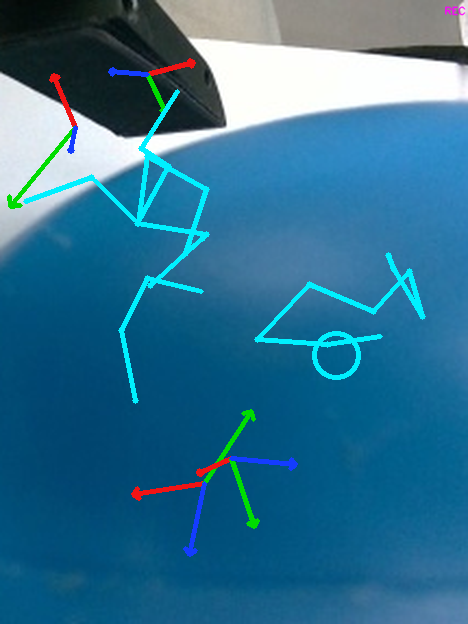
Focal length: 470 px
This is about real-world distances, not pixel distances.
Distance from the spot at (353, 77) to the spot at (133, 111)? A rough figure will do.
222 mm
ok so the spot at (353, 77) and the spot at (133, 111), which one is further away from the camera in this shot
the spot at (353, 77)
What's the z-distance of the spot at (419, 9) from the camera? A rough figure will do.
1324 mm
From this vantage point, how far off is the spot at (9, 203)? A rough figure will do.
165 mm
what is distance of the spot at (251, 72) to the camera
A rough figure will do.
225 mm
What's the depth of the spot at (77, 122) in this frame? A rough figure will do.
178 mm
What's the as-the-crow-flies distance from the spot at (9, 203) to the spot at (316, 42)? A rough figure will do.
1143 mm
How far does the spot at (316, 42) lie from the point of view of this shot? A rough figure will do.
1092 mm
